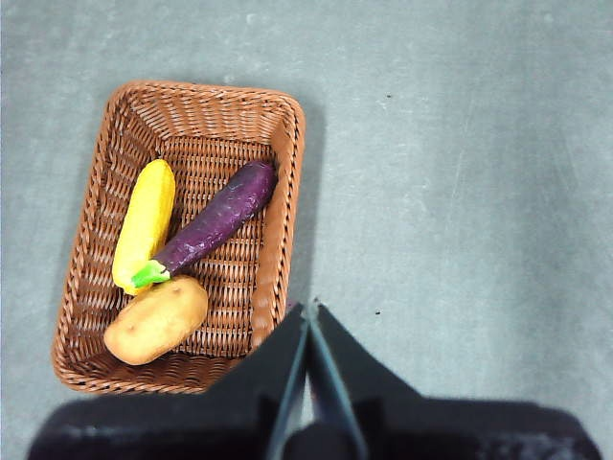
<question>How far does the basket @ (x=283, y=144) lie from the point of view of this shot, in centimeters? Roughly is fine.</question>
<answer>~43cm</answer>
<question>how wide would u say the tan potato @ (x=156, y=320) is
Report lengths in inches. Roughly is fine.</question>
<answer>~2in</answer>
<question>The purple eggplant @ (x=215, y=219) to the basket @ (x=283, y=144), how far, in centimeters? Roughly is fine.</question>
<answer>~10cm</answer>
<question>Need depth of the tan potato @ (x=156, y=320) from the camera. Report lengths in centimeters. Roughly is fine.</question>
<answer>~36cm</answer>
